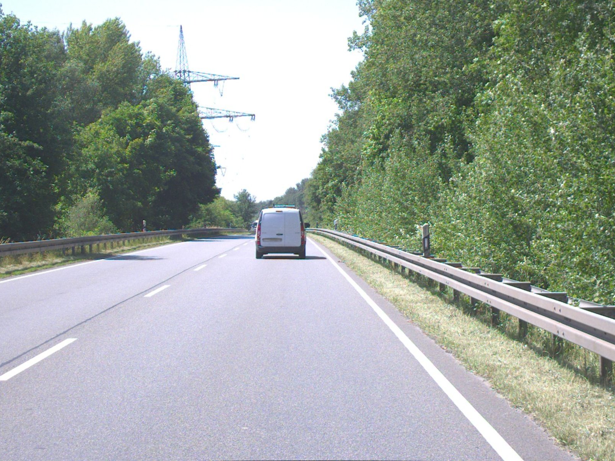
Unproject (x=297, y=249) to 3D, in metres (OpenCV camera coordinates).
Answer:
(-0.33, 0.64, 44.54)

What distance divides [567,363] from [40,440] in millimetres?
5457

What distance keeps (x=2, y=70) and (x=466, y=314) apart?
1296 inches

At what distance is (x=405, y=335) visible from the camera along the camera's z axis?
1640 centimetres

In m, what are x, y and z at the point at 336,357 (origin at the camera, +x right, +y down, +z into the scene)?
(0.31, 1.35, 14.04)

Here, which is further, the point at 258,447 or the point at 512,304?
the point at 512,304

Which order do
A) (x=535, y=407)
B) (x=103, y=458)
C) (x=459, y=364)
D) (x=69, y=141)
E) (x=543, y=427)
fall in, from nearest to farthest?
(x=103, y=458), (x=543, y=427), (x=535, y=407), (x=459, y=364), (x=69, y=141)

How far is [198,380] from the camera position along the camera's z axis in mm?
11972

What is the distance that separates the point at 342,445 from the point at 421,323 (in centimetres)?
964

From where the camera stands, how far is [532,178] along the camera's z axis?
24.9m

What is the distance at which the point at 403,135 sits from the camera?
186 feet

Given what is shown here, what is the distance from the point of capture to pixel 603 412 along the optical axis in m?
9.51

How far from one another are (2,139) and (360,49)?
14.2 m

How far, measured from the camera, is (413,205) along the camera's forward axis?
46776mm

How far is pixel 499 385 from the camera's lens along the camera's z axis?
11.6m

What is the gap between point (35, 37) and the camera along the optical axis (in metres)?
46.9

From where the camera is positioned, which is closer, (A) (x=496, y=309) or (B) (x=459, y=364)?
(B) (x=459, y=364)

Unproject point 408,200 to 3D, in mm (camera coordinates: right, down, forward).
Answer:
(3618, -1068, 46989)

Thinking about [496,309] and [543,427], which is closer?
[543,427]

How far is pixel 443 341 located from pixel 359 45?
36.8 m

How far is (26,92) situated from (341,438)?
39915mm

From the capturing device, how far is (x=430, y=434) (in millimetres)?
9054

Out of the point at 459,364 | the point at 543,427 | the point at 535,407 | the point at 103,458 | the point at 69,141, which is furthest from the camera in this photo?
the point at 69,141
